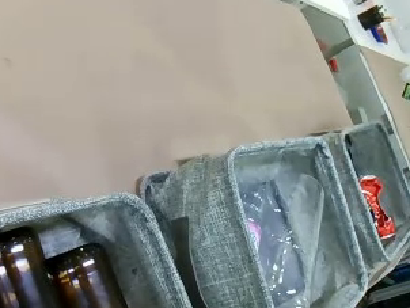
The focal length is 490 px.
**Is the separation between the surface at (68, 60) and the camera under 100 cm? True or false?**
true

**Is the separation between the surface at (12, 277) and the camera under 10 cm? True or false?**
false

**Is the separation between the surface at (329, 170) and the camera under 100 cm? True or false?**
true

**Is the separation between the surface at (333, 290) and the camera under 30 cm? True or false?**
false

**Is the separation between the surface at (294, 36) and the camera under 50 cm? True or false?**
false

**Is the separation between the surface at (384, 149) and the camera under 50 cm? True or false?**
false

